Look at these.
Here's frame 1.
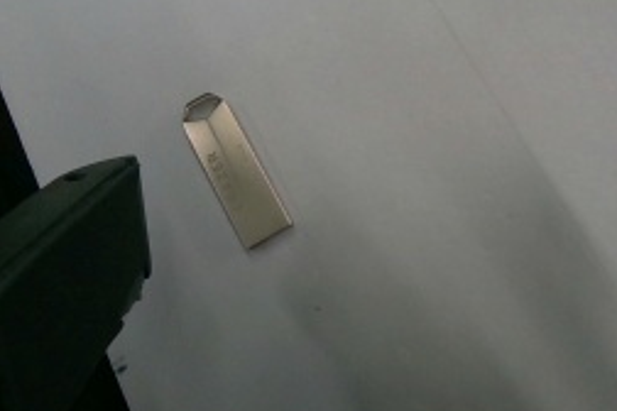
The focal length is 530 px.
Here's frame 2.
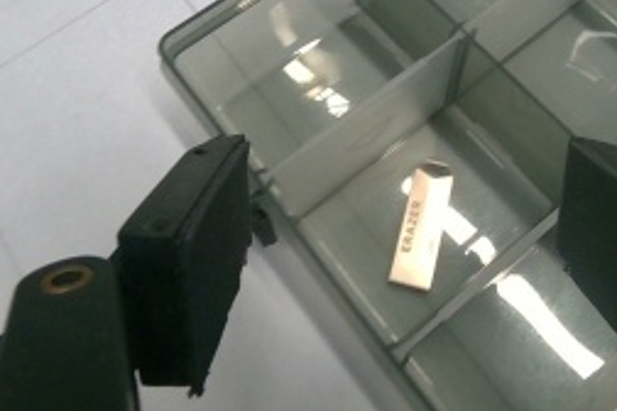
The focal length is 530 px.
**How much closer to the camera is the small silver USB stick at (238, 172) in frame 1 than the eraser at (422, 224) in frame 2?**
23 mm

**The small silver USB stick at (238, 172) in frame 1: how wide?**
13 mm

